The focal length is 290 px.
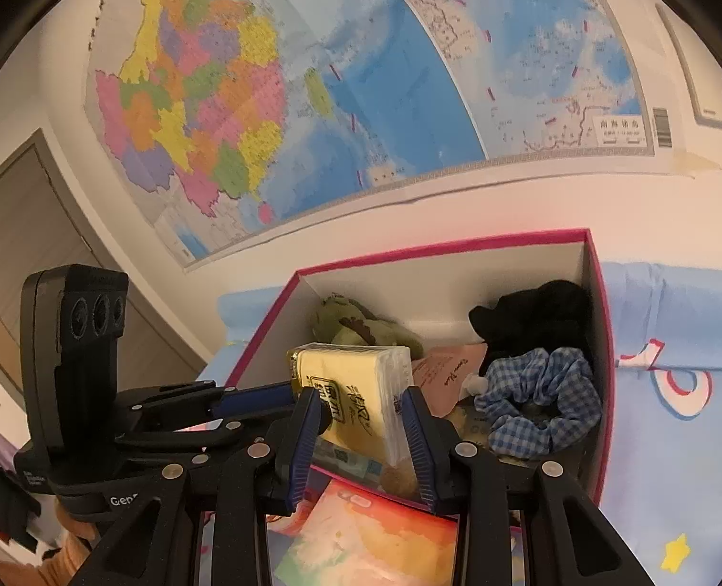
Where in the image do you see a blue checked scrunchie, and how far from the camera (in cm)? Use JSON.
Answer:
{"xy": [545, 395], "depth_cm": 14.1}

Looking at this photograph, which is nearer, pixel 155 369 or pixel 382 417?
pixel 382 417

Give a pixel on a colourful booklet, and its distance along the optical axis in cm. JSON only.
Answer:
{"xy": [373, 552], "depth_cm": 11.2}

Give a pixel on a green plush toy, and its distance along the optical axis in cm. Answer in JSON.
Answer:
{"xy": [359, 325], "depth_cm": 24.4}

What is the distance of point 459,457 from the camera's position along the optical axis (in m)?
0.070

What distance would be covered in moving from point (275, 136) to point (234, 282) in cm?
38.0

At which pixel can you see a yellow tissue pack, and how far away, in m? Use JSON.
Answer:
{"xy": [354, 390], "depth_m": 0.124}

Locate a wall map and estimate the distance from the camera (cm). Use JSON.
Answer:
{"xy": [311, 104], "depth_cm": 21.8}

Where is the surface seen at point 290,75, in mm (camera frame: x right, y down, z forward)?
(-61, -194, 202)

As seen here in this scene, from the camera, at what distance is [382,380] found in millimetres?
116

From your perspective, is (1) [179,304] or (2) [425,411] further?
(1) [179,304]

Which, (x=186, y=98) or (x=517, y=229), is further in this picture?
(x=186, y=98)

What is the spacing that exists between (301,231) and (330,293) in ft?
0.297

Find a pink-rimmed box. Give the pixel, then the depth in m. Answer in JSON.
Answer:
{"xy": [602, 318], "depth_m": 0.113}

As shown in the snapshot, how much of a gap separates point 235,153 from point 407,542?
1.298 ft

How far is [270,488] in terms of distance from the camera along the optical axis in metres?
0.063

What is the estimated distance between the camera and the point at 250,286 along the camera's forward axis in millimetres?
542

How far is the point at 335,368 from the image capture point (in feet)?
0.436

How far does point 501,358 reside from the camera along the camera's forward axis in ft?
0.576

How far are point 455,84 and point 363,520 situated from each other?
284 millimetres

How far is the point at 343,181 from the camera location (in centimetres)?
26.8

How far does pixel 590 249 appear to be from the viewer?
0.455 ft

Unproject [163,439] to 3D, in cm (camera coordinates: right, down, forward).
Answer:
(-8.4, 6.0, 9.2)
